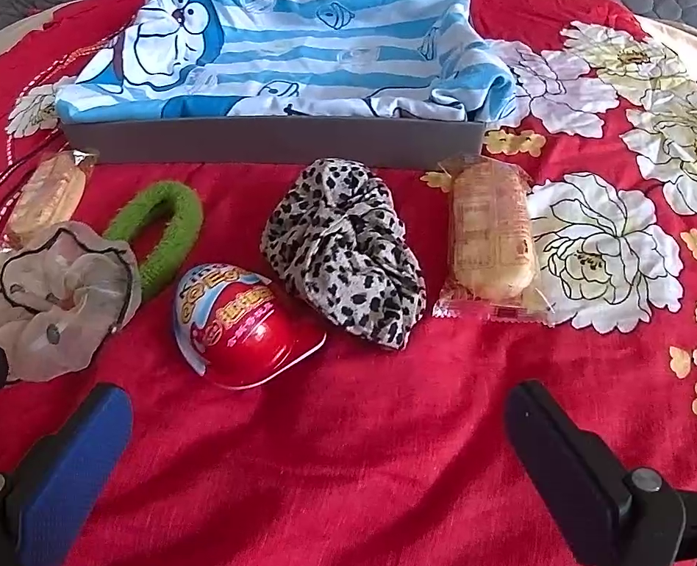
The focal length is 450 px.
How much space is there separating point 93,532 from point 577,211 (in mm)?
291

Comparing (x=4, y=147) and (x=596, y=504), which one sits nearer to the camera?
(x=596, y=504)

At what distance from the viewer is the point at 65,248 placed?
0.634ft

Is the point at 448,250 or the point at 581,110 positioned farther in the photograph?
the point at 581,110

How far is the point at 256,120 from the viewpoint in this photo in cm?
25.0

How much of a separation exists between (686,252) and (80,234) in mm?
337

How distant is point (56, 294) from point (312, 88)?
9.15 inches

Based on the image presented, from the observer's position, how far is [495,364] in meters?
0.19

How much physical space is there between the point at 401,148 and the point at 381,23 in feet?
0.58

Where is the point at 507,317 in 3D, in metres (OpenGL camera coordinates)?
(0.074, -0.017, -0.200)

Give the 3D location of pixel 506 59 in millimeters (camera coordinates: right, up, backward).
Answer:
(144, 195, -349)

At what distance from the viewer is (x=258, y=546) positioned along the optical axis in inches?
5.64

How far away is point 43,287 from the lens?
0.18 metres

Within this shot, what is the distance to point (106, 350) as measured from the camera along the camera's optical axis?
198 millimetres

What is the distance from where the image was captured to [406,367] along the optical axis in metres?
0.19

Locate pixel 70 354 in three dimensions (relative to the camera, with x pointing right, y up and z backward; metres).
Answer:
(-0.124, -0.034, -0.174)

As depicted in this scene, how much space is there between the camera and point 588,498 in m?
0.07

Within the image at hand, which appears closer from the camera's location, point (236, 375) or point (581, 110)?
point (236, 375)

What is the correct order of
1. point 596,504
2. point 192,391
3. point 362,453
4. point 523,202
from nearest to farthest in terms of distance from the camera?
1. point 596,504
2. point 362,453
3. point 192,391
4. point 523,202

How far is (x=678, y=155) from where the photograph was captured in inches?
10.18

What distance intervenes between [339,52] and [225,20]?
0.12m

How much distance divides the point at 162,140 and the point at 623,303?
289 millimetres

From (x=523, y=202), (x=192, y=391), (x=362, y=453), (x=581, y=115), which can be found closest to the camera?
(x=362, y=453)
